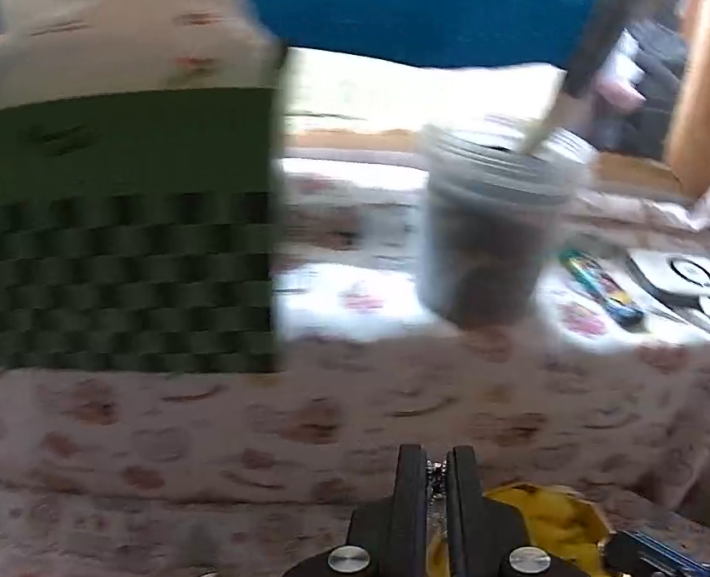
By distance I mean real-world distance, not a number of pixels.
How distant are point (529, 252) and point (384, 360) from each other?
96 millimetres

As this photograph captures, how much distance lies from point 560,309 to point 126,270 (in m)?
0.25

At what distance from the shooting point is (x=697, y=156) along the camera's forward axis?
1.235ft

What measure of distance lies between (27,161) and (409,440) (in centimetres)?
25.6

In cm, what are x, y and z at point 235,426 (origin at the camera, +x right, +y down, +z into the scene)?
(-7.1, 7.9, 28.5)

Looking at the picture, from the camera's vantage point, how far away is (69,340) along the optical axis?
0.22m

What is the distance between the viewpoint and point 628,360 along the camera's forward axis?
27.6 centimetres

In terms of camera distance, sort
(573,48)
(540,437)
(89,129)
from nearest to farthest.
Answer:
1. (89,129)
2. (573,48)
3. (540,437)

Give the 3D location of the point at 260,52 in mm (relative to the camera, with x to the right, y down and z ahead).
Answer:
(-37, -87, 173)

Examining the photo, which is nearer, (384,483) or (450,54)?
(450,54)

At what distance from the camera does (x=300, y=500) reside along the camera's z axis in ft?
1.08

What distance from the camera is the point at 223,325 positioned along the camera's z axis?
0.22 m

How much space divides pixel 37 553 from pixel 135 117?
0.951 ft

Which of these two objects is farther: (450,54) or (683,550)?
(683,550)

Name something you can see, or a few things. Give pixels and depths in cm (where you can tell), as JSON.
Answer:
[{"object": "silver chain", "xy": [434, 494]}, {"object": "brush", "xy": [605, 37], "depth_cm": 19.1}, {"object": "green checkered box", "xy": [116, 238], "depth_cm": 18.9}]

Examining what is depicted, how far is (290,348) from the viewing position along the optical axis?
0.852ft

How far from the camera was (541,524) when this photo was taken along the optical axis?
0.934 ft

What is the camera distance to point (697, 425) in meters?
0.31
